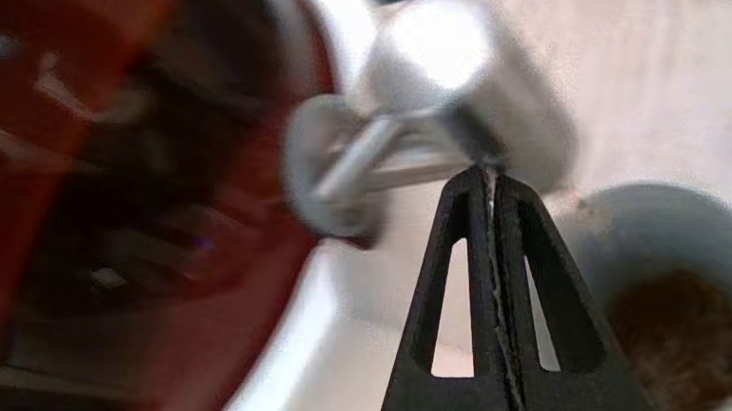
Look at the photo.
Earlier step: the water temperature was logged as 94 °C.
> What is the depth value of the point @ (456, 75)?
About 10.6 cm.
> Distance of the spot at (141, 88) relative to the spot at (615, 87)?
About 32.4 cm.
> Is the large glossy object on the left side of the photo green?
No, it isn't green.
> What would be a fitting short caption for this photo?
Black gripper at a silvery metal object
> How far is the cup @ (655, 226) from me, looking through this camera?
About 20.0 cm.
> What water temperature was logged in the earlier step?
The water temperature was logged as 94 °C.
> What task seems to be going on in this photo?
The gripper seems to be grasping or moving a silvery metal object.
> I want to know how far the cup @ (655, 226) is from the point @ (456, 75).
About 12.9 cm.
